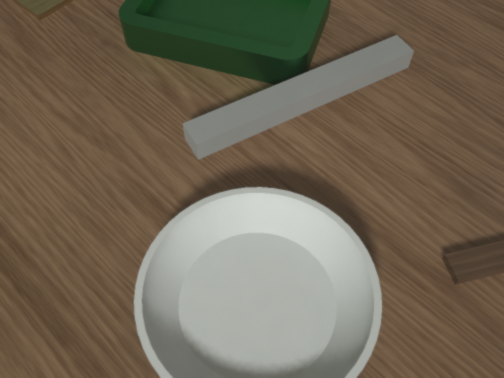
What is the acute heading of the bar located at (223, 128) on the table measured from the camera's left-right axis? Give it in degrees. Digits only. 30
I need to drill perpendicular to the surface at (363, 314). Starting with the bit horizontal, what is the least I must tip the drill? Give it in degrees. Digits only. 40
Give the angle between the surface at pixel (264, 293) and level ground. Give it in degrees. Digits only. 0
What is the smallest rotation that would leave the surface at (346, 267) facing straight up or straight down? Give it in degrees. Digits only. 43
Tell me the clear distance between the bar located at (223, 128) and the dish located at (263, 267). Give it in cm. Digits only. 3.2
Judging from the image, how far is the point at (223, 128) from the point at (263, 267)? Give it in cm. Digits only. 6.9
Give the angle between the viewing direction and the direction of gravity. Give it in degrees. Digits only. 33
